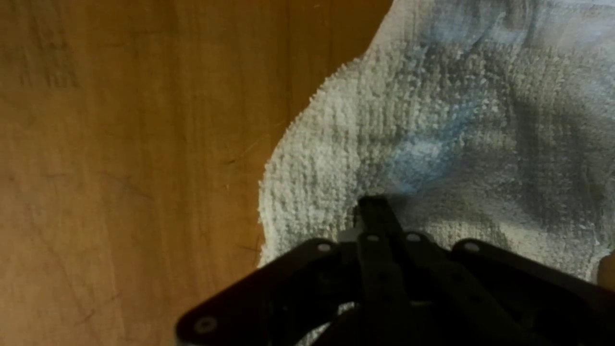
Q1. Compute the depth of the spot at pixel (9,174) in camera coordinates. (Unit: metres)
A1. roughly 0.150 m

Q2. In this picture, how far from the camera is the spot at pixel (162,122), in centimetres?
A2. roughly 15.6 cm

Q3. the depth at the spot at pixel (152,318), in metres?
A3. roughly 0.170 m

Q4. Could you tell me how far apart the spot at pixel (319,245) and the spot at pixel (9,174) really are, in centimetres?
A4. roughly 13.6 cm

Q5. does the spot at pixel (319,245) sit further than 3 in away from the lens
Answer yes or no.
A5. yes

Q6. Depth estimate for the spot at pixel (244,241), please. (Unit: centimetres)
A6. roughly 17.1 cm

